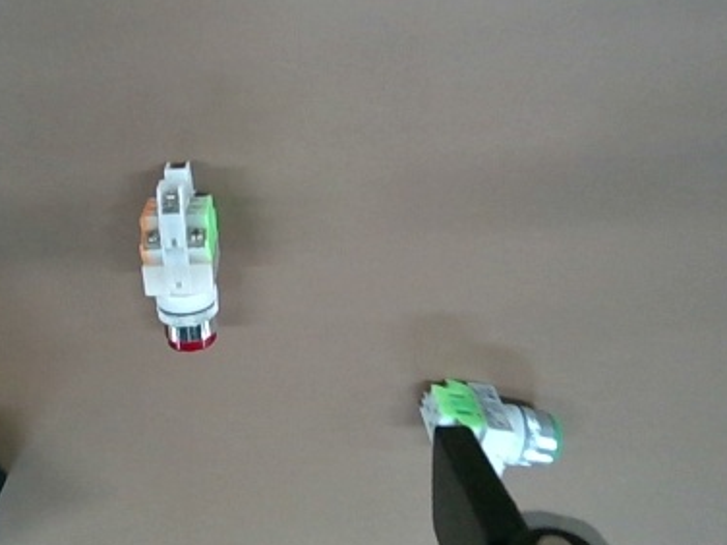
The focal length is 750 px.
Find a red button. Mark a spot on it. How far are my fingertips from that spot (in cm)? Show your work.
Where the fingertips would meet: pixel (216, 446), depth ≈ 16.4 cm
Red button: pixel (184, 256), depth ≈ 31.7 cm
Ahead = object depth − fingertip depth = 31.7 − 16.4 = 15.3 cm
Right of the fingertips ≈ -2.3 cm
Down from the fingertips ≈ -2.3 cm
Total distance = √(ahead² + right² + down²) = √(15.3² + (-2.3)² + (-2.3)²) = 15.6 cm
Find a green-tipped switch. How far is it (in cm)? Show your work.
Pixel: (495, 422)
Edge pixels: (424, 394), (554, 459)
Size in the image = √((554 − 424)² + (459 − 394)²) = 145 px
True size ≈ 6.8 cm
Distance from the camera = focal length × true size ÷ size in the image = 750 × 6.8 ÷ 145 = 35.2 cm
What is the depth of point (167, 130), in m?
0.332
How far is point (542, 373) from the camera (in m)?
0.378
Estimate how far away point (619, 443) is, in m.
0.393
